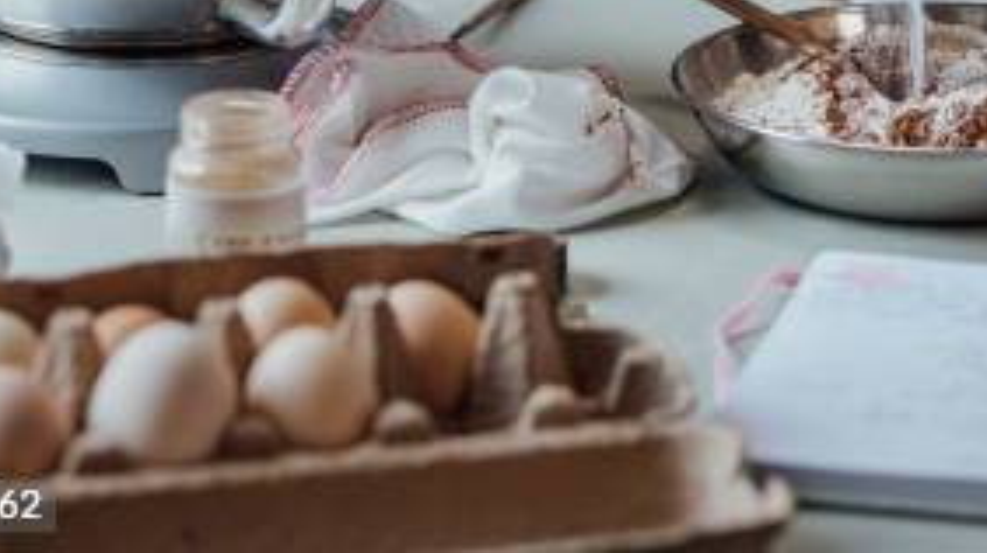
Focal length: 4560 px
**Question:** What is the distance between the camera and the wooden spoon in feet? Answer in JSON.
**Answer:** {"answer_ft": 6.4}

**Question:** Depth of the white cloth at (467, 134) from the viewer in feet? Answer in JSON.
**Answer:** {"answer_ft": 6.1}

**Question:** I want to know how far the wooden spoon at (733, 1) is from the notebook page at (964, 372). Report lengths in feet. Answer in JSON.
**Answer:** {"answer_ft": 1.1}

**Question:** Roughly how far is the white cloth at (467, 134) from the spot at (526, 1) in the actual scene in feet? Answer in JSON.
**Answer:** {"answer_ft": 0.8}

